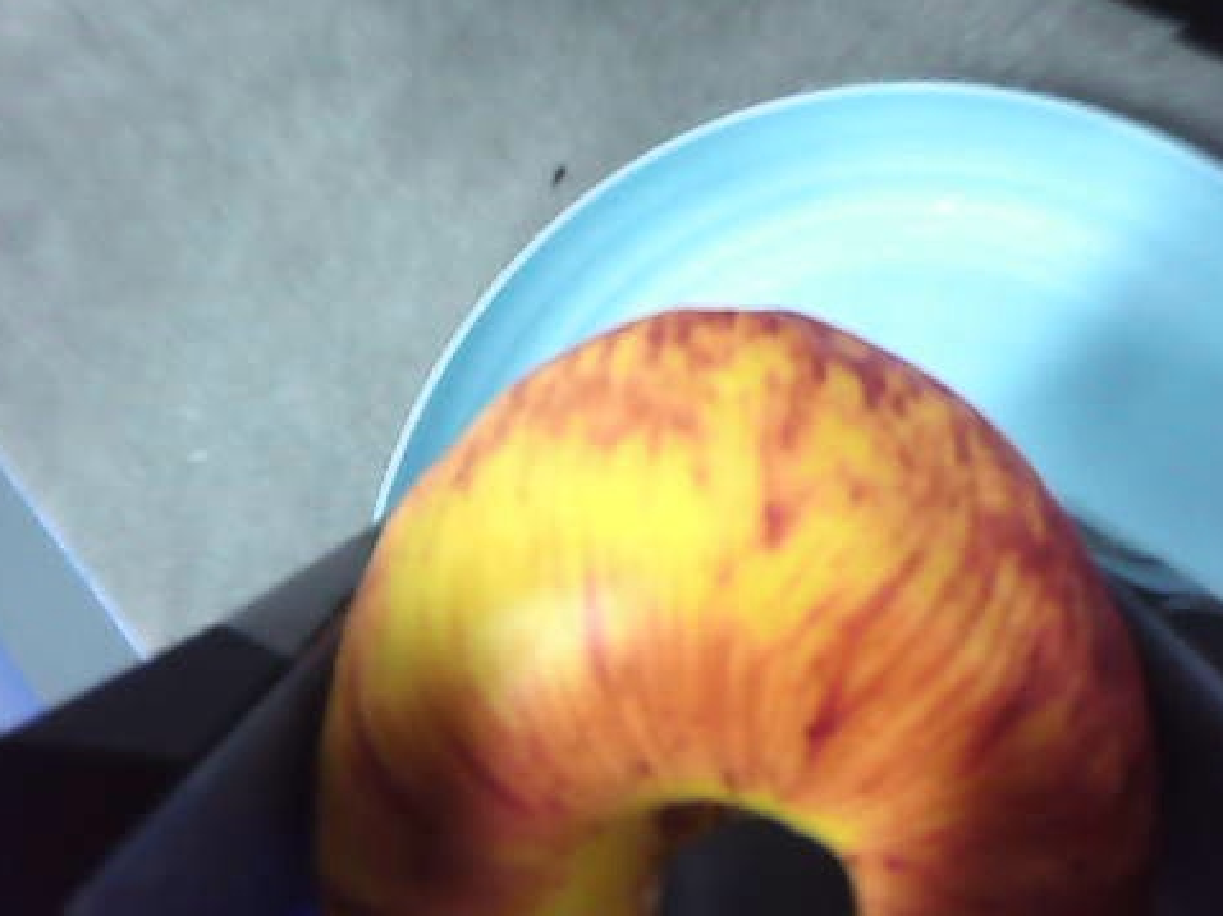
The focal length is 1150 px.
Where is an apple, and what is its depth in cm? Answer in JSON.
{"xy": [733, 610], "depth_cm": 7.5}
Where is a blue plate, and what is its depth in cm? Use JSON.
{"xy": [1132, 328], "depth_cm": 20.9}
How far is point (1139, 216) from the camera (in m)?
0.205
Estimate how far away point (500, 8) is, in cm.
28.6
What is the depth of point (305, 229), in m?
0.290
